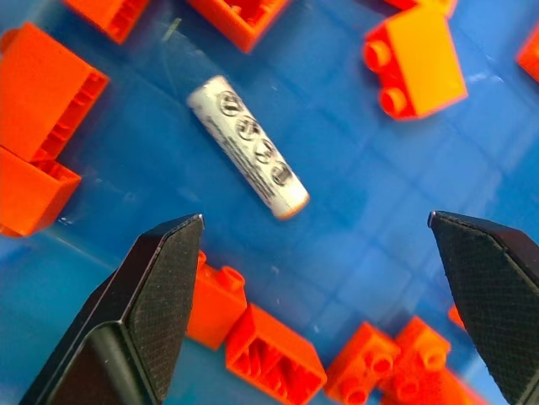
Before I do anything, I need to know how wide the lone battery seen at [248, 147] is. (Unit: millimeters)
About 15 millimeters across.
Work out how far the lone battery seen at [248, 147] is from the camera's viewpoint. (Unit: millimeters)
115 millimeters from the camera.
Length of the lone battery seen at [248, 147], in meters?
Best guess, 0.056 meters.
